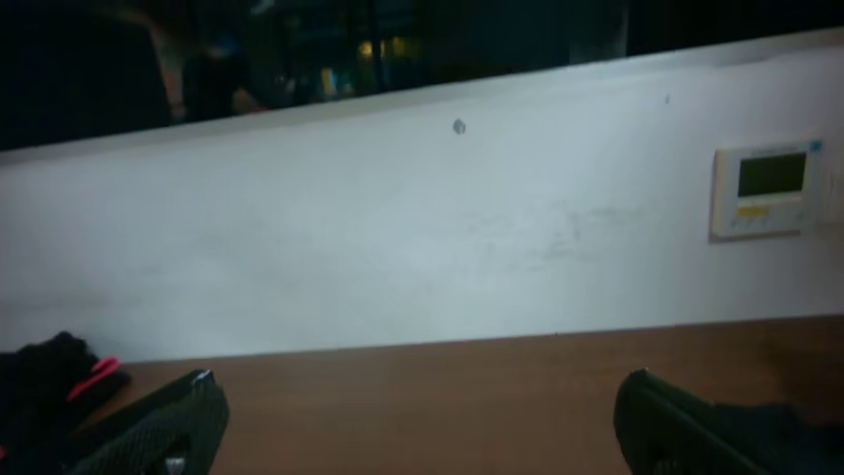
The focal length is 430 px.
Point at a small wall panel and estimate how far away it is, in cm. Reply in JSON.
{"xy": [773, 189], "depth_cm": 57.7}
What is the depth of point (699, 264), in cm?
62.6
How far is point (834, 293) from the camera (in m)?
0.617
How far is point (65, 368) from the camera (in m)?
0.639
